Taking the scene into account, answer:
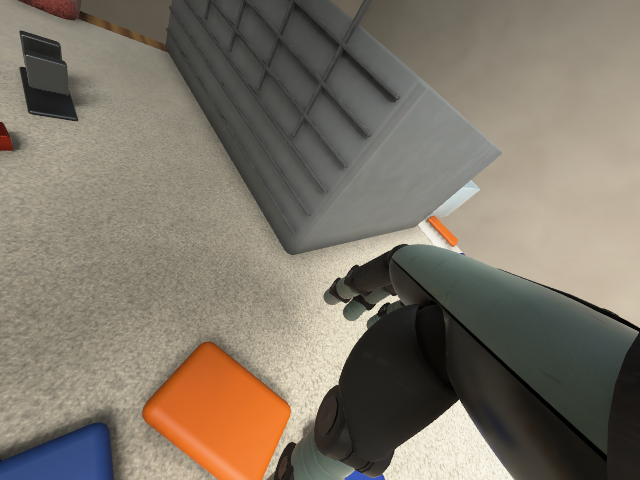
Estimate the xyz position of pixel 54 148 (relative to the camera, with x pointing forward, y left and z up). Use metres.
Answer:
(0.343, 0.363, 0.125)

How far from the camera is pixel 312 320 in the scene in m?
0.398

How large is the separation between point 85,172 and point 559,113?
7.121 feet

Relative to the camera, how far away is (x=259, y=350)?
1.061ft

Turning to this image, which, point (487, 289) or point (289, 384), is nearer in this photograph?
point (487, 289)

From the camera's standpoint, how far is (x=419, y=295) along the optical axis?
83 mm

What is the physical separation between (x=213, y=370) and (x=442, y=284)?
0.876 ft

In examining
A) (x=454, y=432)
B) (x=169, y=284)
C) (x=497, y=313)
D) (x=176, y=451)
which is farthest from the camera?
(x=454, y=432)

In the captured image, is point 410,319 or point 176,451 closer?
point 410,319

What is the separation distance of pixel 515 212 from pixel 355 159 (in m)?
1.837

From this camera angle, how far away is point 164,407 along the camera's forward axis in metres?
0.223

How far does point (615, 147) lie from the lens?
1351mm

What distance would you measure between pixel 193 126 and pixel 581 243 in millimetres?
2069

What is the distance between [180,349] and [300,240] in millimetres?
233

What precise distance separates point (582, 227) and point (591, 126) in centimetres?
56.6

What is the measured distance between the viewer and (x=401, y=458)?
33.7 cm

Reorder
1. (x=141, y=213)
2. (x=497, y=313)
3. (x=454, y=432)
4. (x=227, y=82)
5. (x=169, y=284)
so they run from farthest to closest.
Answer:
(x=227, y=82)
(x=454, y=432)
(x=141, y=213)
(x=169, y=284)
(x=497, y=313)

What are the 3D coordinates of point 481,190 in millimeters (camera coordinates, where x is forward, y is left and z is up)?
(1785, -1151, 353)

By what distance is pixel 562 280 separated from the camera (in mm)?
1560

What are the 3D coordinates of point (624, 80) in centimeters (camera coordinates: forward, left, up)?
(130.3, -158.3, 82.9)

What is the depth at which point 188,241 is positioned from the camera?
365 millimetres

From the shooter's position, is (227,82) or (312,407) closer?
(312,407)

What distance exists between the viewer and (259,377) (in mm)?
303
